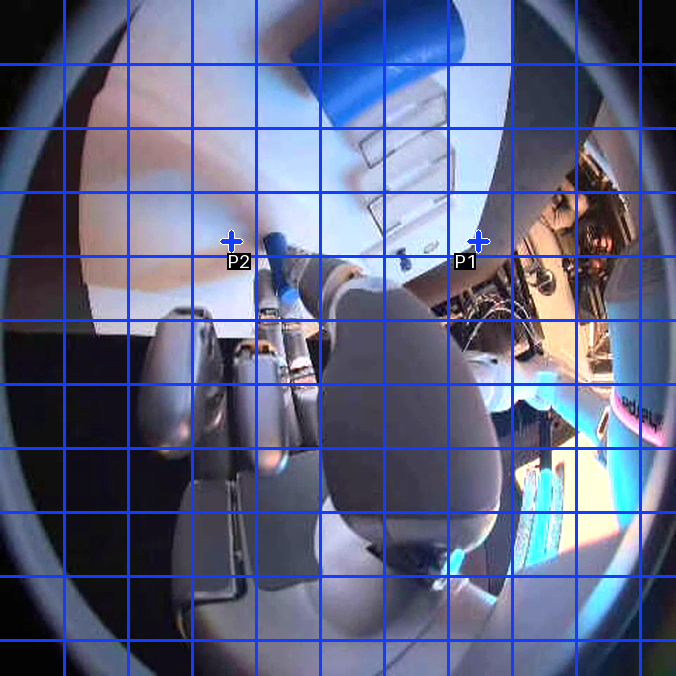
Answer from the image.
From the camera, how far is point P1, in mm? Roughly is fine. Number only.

263

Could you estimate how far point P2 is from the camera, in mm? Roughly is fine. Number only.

121

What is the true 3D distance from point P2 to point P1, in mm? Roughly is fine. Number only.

369

